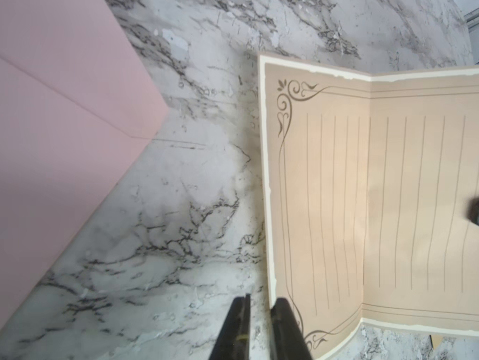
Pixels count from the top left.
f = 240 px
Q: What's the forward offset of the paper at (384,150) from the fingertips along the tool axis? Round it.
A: 10 cm.
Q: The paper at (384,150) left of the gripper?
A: Nope.
